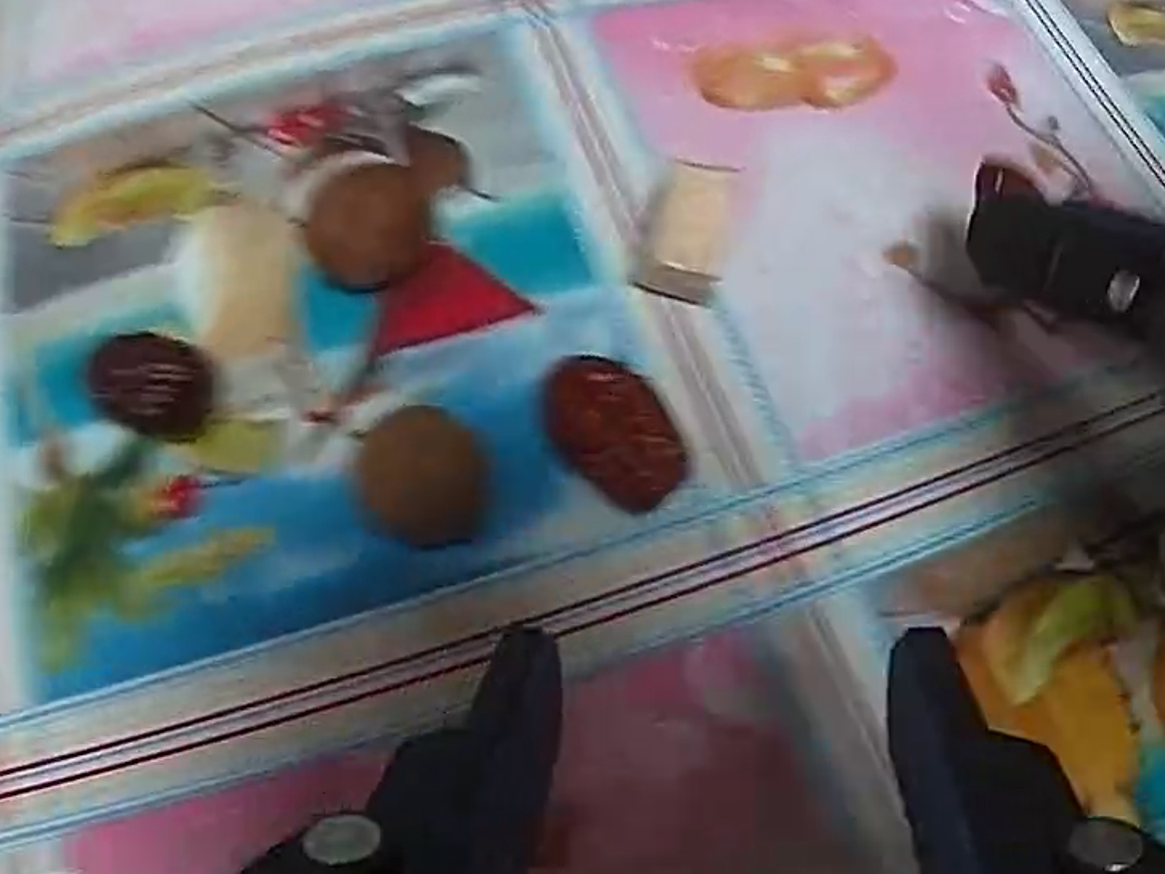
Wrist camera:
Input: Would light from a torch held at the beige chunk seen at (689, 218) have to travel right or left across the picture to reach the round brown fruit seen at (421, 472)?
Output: left
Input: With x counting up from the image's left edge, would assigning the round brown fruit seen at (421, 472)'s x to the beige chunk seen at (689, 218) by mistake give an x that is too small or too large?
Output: too small
